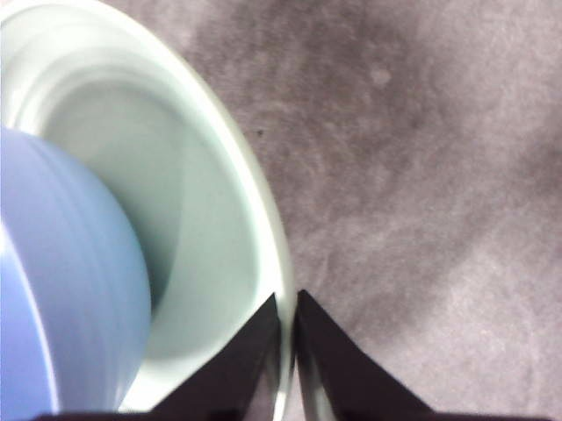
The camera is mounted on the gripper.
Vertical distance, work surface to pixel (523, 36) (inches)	0.0
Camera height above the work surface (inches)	6.8
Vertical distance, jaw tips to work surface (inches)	2.7
